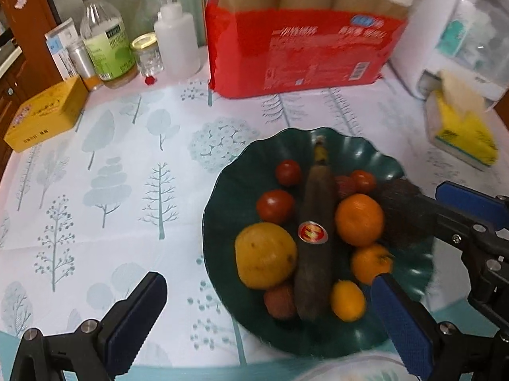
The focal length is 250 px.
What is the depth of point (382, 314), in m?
0.09
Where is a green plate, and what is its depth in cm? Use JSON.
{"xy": [248, 176], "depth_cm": 25.2}
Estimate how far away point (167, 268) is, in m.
0.23
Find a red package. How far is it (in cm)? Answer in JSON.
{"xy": [271, 50], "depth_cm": 24.6}
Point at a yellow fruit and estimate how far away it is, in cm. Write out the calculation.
Position in the image: (264, 247)
Endpoints: (260, 222), (272, 286)
Size in the image = √((272 − 260)² + (286 − 222)²) = 65 px
Actual size ≈ 5.3 cm
Depth = focal length × actual size ÷ size in the image = 250 × 5.3 ÷ 65 = 20.4 cm
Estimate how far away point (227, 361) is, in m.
0.19
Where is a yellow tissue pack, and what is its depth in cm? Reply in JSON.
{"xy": [461, 133], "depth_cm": 26.9}
